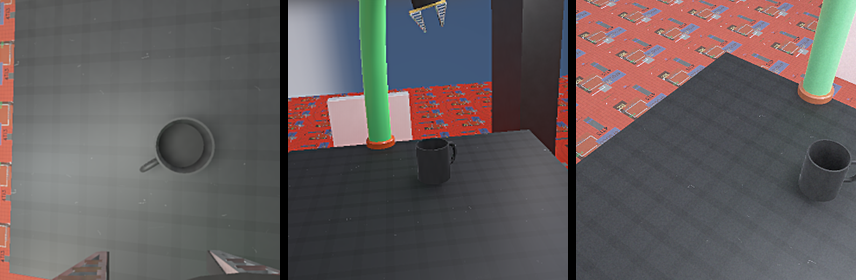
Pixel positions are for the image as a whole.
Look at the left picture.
Q: Along the approach vector, what's the offset from the TCP to the mug? Round it. Reply in plain English.
A: 14 in forward.
Q: How far must the arm move sideways so the gripper is aligned with the mug? Round it. Reply in plain English.
A: Roughly 4 in right.
